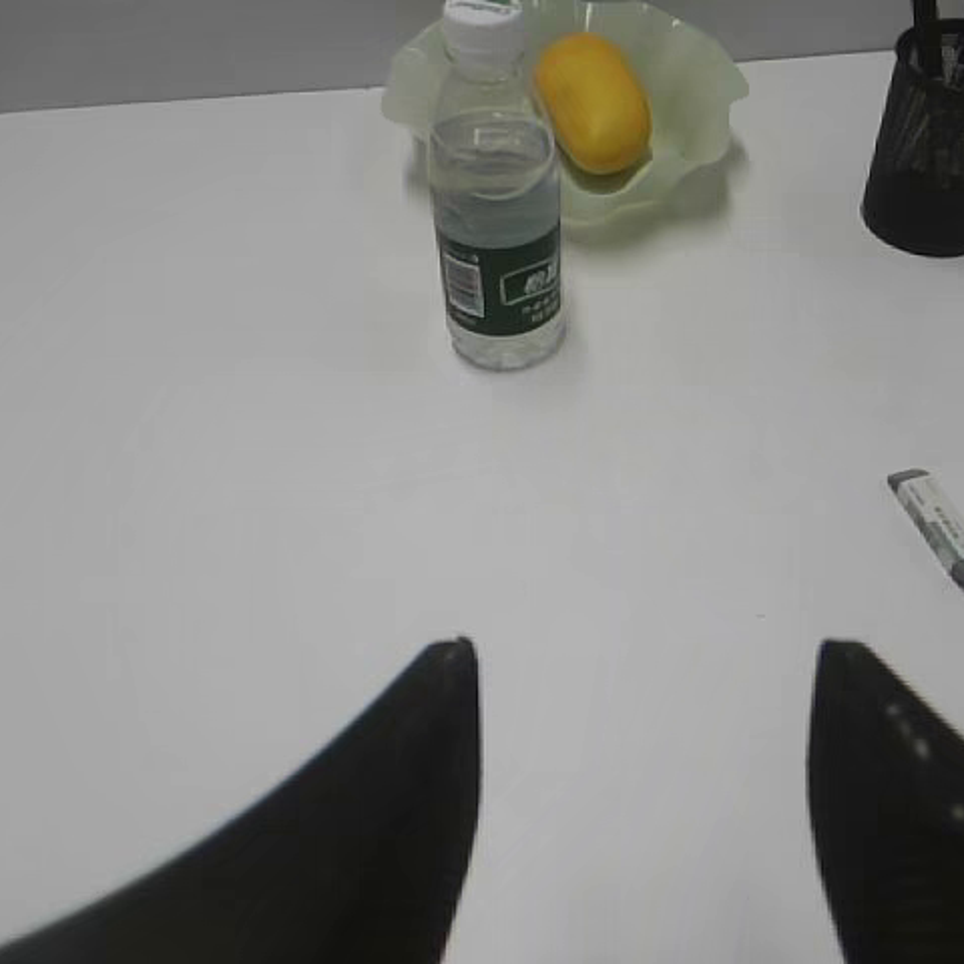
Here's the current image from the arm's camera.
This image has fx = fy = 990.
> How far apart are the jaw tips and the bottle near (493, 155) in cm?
The bottle near (493, 155) is located 33.0 centimetres from the end effector's fingertips.
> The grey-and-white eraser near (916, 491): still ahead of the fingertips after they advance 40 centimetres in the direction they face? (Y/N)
N
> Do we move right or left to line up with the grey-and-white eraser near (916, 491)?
Compared with the jaws, the grey-and-white eraser near (916, 491) is off to the right.
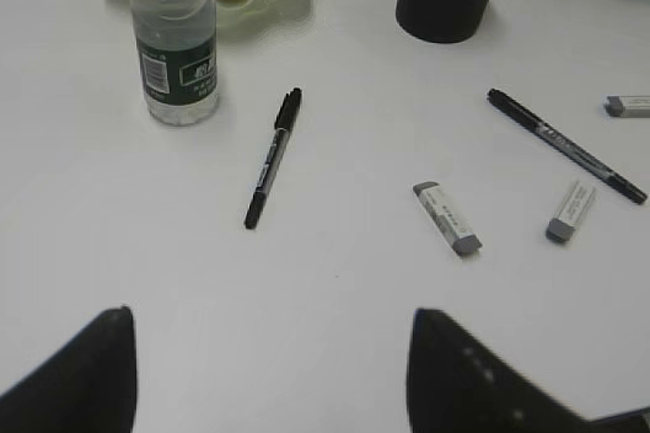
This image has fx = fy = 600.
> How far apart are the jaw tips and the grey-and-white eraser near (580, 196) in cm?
The grey-and-white eraser near (580, 196) is located 38.8 centimetres from the end effector's fingertips.
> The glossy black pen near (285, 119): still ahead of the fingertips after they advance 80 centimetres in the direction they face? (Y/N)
N
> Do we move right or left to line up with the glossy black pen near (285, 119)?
Compared with the jaws, the glossy black pen near (285, 119) is off to the right.
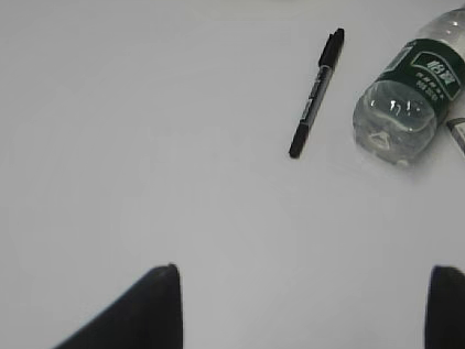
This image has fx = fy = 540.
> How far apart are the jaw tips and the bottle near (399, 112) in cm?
The bottle near (399, 112) is located 27.5 centimetres from the end effector's fingertips.
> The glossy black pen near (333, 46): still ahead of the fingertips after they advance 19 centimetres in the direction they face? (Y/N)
Y
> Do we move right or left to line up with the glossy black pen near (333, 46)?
Compared with the jaws, the glossy black pen near (333, 46) is off to the right.
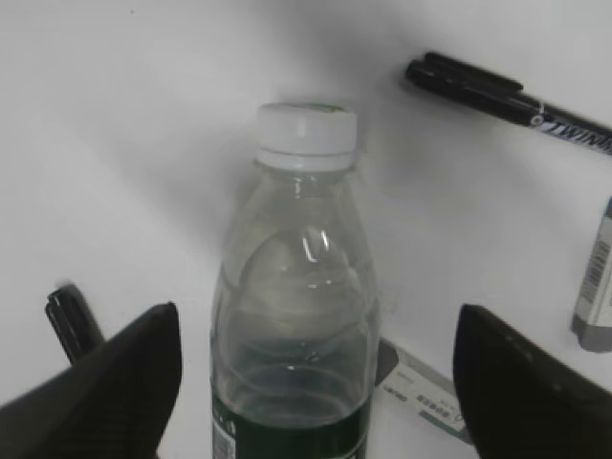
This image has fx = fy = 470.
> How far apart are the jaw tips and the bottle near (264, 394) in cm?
The bottle near (264, 394) is located 5.4 centimetres from the end effector's fingertips.
